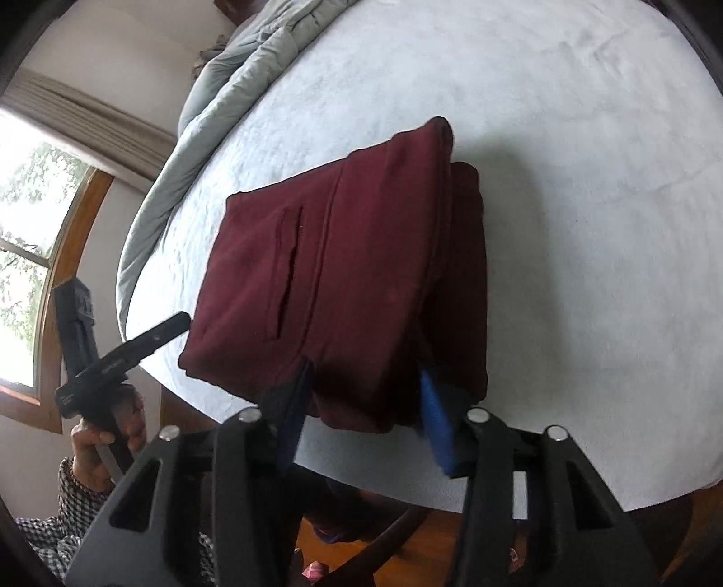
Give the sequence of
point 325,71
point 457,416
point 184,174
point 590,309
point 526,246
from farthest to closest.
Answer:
1. point 184,174
2. point 325,71
3. point 526,246
4. point 590,309
5. point 457,416

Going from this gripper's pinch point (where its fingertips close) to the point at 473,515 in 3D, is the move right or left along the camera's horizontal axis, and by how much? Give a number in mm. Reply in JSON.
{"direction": "right", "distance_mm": 22}

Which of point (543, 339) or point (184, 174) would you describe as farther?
point (184, 174)

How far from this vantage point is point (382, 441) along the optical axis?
18.7cm

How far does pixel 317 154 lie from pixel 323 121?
0.271 feet

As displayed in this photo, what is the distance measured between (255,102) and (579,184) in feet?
2.856

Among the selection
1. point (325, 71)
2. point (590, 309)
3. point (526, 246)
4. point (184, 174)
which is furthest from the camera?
point (184, 174)

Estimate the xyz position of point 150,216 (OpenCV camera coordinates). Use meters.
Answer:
(-0.679, -0.267, 0.673)

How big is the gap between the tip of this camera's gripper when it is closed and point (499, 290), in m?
0.102

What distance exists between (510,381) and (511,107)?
9.47 inches

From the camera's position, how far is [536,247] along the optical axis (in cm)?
15.3

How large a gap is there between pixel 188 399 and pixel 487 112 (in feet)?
1.850

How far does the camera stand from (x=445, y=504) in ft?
0.479

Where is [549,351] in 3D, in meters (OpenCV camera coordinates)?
(0.111, 0.031, 0.135)

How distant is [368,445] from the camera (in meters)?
0.191

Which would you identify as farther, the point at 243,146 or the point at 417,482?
the point at 243,146

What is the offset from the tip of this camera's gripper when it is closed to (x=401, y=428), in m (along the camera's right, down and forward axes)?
(0.027, 0.056, 0.052)

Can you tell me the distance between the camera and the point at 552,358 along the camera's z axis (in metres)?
0.132

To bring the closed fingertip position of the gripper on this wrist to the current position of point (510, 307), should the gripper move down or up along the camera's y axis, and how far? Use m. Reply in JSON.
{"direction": "up", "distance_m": 0.031}

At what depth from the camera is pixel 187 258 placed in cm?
52.4

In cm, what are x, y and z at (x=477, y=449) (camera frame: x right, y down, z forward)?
(3.1, 4.1, 6.3)

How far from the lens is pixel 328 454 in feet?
0.684

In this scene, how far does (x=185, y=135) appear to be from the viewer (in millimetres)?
734

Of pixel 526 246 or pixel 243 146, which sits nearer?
pixel 526 246

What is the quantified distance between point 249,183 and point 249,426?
482mm

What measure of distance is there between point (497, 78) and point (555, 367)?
293 mm

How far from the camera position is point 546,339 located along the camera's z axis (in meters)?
0.137
